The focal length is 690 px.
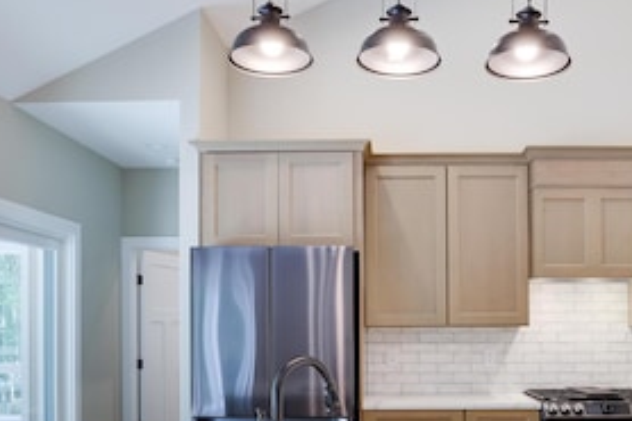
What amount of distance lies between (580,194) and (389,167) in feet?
3.82

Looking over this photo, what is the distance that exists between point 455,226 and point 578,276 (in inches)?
31.7

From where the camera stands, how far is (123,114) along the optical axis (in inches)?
175

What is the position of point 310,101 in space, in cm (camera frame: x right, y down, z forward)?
(-1, -69, 477)

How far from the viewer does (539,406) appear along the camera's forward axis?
3.69 metres

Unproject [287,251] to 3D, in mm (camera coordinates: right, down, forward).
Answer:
(-136, 229, 3736)

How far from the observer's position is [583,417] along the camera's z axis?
143 inches

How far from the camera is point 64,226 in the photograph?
4.86 m

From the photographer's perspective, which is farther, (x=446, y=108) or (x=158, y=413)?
(x=158, y=413)

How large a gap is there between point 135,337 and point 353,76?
2.66 m

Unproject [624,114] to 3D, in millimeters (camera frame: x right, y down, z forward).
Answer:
(2057, -630, 4551)

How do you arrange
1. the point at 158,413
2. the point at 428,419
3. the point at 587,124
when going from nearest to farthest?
1. the point at 428,419
2. the point at 587,124
3. the point at 158,413

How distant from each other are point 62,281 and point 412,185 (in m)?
2.47

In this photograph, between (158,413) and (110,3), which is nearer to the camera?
(110,3)

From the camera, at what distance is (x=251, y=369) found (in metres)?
3.62

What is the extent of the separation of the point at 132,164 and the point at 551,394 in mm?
3692

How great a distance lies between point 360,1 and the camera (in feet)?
15.8

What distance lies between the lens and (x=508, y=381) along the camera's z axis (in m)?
4.32

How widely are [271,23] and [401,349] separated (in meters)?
2.66

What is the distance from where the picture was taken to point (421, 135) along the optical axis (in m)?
4.66

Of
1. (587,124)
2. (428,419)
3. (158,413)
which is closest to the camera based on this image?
(428,419)

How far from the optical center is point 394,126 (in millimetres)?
4691

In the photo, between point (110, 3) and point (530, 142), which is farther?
point (530, 142)
